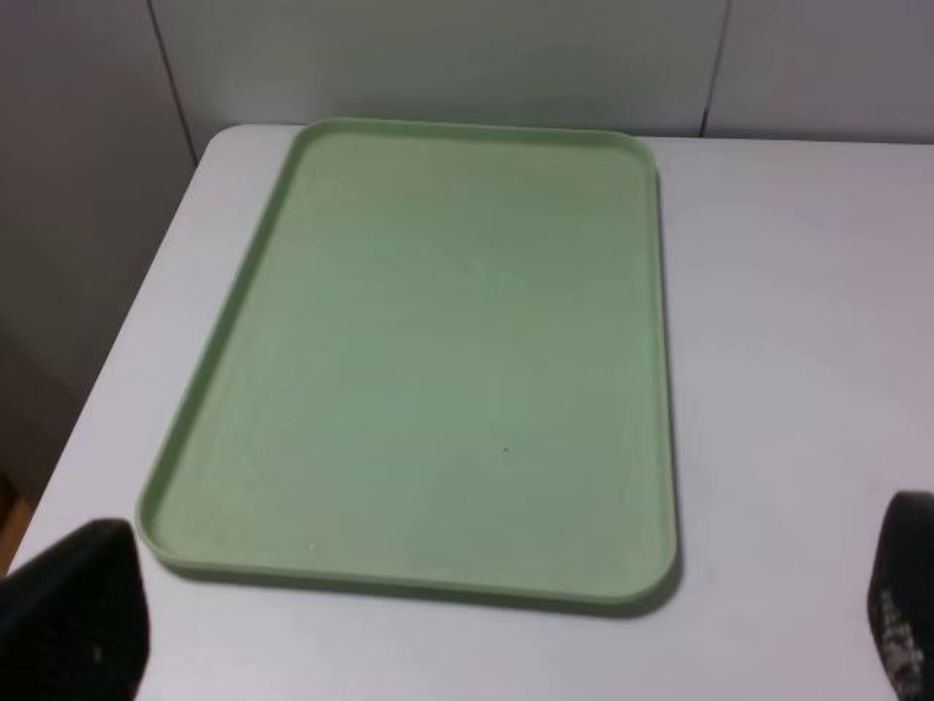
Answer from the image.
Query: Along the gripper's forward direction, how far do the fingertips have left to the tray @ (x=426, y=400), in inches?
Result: about 13.8 inches
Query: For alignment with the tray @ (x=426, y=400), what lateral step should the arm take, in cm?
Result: 2.9 centimeters left
